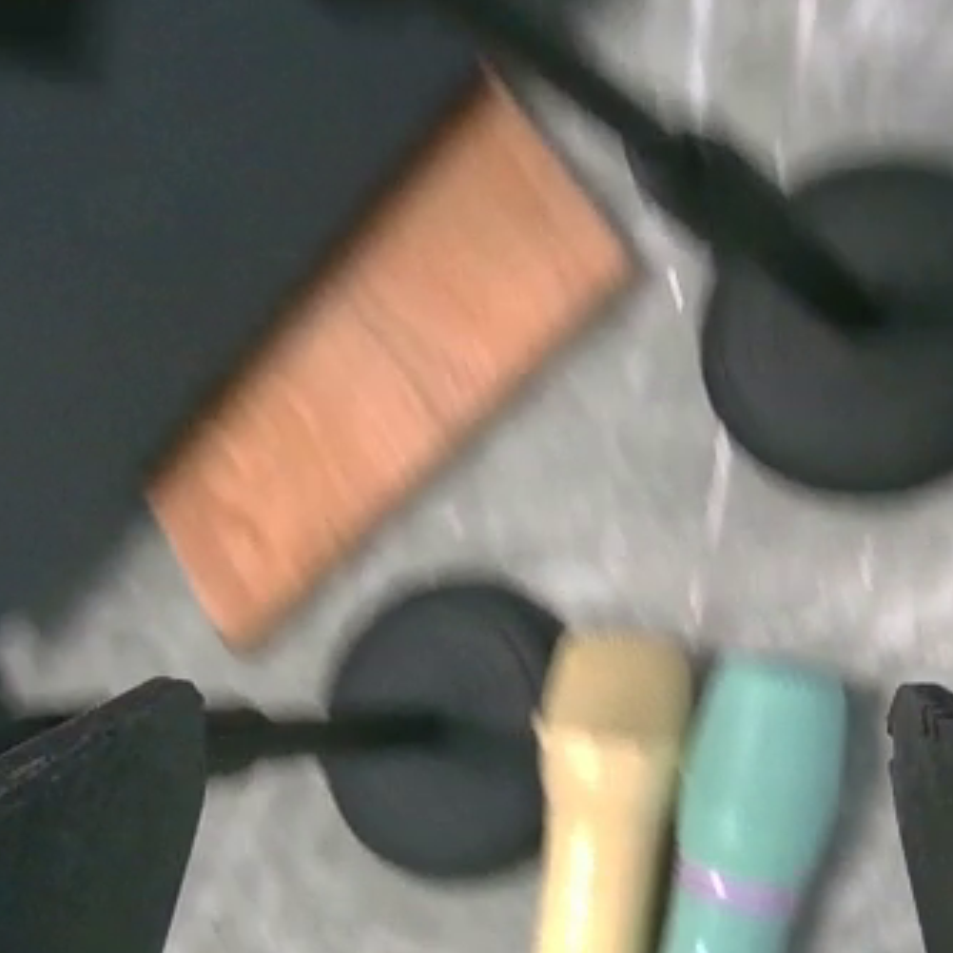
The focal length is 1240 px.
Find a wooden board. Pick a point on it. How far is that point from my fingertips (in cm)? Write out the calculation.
Where the fingertips would meet: pixel (539, 706), depth ~ 14.9 cm
Wooden board: pixel (486, 263), depth ~ 44.2 cm
Forward = object depth - fingertip depth = 44.2 - 14.9 = 29.3 cm
Right of the fingertips ~ -3.0 cm
Down from the fingertips ~ -12.1 cm
Total distance = sqrt(forward**2 + right**2 + down**2) = sqrt(29.3**2 + (-3.0)**2 + (-12.1)**2) = 31.8 cm
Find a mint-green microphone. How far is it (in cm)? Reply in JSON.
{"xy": [763, 763], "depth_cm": 34.9}
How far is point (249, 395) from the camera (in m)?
0.492
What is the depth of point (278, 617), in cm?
48.0
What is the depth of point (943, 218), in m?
0.362
